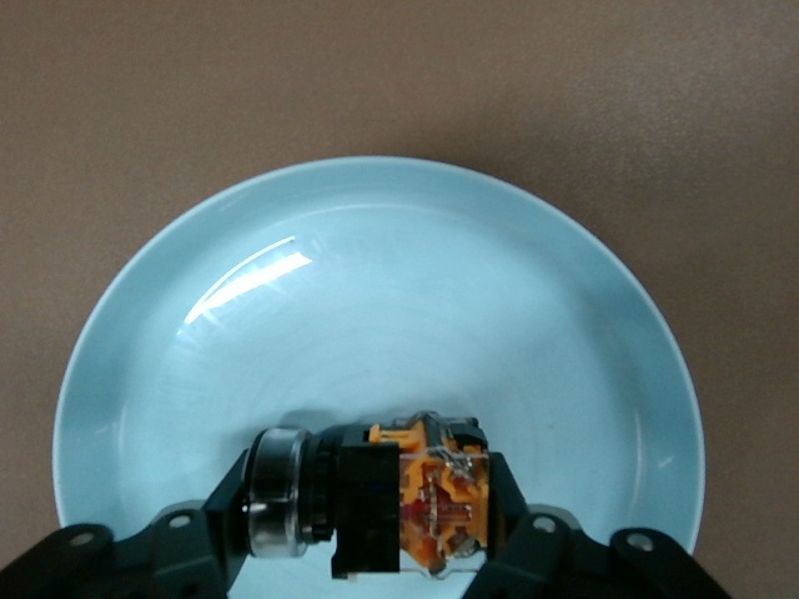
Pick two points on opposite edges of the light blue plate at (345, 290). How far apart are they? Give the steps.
Physical size ≈ 16.6 cm
Edges: (77, 343), (680, 356)
Apparent size = √((680 − 77)² + (356 − 343)²) = 603 px
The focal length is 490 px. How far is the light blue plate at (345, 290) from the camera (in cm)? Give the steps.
Depth = focal length × physical size / apparent size = 490 × 16.6 / 603 = 13.5 cm
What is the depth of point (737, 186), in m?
0.144
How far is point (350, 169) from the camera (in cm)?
12.9
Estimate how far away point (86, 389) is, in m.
0.134
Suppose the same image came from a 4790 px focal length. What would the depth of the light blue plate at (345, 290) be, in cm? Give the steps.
Depth = focal length × physical size / apparent size = 4790 × 16.6 / 603 = 131.9 cm
